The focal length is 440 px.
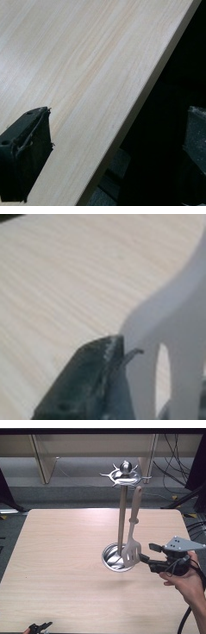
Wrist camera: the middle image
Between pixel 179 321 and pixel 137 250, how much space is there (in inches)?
15.78

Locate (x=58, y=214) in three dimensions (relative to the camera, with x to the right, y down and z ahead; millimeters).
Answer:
(-57, -142, 637)

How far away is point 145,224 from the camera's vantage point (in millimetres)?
588

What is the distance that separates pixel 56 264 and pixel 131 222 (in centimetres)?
12.9

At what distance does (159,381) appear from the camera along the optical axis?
1.213ft

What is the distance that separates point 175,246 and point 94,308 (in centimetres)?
14.7

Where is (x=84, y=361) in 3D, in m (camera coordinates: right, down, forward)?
(-0.003, 0.009, 0.093)

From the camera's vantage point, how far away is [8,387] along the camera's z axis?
1.290 ft

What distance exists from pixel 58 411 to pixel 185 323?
3.28 inches

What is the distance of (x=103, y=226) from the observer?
59.7 centimetres

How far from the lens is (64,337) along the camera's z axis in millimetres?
434

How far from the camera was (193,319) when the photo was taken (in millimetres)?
146

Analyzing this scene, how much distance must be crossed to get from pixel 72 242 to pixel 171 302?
1.439 ft

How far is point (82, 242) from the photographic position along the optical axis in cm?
57.1

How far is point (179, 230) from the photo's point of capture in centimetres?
56.6

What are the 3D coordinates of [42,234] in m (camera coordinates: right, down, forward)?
(-0.074, -0.106, 0.597)

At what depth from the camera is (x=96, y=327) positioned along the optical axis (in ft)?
1.44

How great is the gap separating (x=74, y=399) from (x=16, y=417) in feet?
0.99
